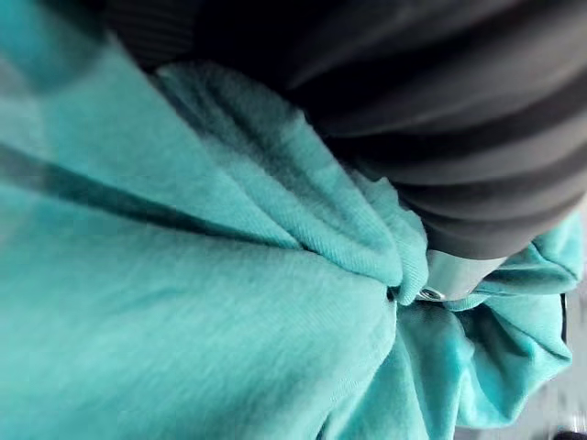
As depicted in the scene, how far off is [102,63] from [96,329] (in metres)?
0.06

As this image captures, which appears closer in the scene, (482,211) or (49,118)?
(49,118)

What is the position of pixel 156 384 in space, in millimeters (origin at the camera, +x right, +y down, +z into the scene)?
(-35, 38, 68)

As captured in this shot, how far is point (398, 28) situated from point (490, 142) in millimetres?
35

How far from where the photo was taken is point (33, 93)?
60 mm

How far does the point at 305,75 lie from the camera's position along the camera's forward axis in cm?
7.4

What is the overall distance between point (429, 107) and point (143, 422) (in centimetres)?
10.1

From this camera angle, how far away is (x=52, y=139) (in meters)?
0.06

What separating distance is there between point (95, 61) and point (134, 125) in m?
0.01

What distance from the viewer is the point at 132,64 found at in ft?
0.22

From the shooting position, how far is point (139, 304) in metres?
0.07

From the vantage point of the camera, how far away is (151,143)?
71mm

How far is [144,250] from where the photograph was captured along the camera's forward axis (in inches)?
2.70

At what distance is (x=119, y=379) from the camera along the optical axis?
6.3cm

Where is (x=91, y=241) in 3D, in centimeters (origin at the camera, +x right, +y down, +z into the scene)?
(-4.8, 0.3, 6.4)

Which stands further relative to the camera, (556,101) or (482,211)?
(482,211)

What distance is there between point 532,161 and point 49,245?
0.377ft

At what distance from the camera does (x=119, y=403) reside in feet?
0.21

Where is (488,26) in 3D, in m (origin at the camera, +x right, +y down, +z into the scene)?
(0.034, -0.037, 0.051)

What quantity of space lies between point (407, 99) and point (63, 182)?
0.08m
